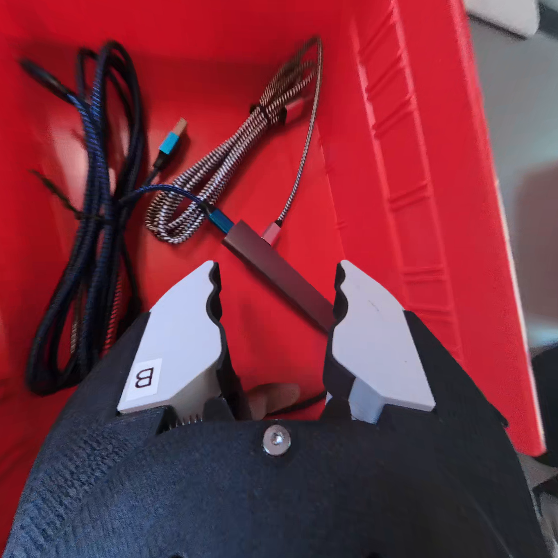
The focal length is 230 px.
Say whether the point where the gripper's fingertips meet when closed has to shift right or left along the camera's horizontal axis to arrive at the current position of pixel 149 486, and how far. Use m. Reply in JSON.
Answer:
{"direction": "left", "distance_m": 0.023}

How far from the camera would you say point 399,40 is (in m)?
0.124

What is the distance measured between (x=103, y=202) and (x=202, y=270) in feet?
0.194

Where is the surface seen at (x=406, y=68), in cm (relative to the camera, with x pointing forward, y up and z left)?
(12.4, 11.2, -6.8)

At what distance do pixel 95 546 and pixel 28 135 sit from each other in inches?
6.96

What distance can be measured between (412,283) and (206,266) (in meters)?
0.124

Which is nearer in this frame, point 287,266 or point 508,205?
point 287,266

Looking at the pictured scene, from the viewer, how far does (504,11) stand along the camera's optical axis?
0.278m

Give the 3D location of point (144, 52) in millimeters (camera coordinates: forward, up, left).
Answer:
(151, 146, 86)

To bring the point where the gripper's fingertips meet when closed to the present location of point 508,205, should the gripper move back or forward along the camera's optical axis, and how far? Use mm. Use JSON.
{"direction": "forward", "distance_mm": 118}

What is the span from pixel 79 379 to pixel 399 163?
0.659 ft

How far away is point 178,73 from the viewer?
0.158 metres

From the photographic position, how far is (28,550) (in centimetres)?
3.9

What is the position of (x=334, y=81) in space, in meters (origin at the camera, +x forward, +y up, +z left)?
(0.167, 0.141, -0.040)

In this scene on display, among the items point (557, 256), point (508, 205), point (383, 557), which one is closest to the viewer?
point (383, 557)

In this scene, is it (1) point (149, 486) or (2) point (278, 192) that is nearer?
(1) point (149, 486)

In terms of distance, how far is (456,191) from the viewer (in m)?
0.116

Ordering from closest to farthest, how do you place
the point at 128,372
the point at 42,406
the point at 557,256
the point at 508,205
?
the point at 128,372
the point at 42,406
the point at 508,205
the point at 557,256

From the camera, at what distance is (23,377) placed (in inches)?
3.57

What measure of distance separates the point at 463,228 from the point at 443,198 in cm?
1.9

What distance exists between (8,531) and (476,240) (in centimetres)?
21.2

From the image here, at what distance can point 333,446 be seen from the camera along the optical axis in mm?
49

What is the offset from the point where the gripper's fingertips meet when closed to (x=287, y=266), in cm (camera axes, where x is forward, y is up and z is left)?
(0.3, 0.4, -0.7)

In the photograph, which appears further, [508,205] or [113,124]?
[508,205]

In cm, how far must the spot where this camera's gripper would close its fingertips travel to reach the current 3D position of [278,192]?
6.5

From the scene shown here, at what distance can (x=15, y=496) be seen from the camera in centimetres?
8.0

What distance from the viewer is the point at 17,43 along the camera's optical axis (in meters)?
0.126
